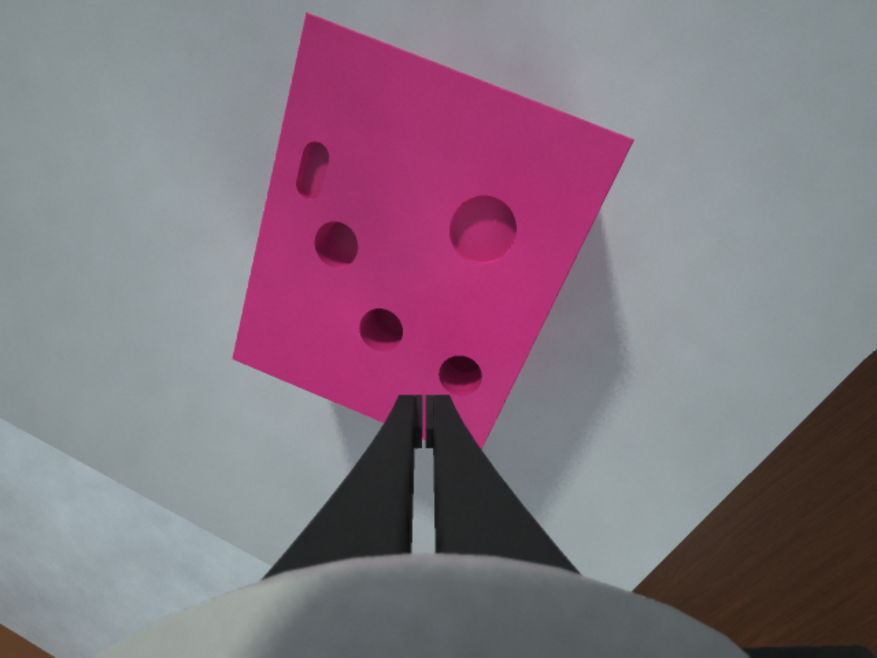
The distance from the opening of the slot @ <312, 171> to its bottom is 0.4 cm.
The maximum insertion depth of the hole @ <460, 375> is 2.0 cm.
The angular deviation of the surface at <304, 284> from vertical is 90°.
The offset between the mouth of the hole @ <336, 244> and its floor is 1.0 cm.
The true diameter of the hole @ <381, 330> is 1.5 cm.
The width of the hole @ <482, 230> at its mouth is 2.0 cm.
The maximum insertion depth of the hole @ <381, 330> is 1.7 cm.
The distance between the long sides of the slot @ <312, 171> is 0.8 cm.
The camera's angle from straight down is 19°.
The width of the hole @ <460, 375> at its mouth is 1.5 cm.
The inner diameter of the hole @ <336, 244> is 1.5 cm.
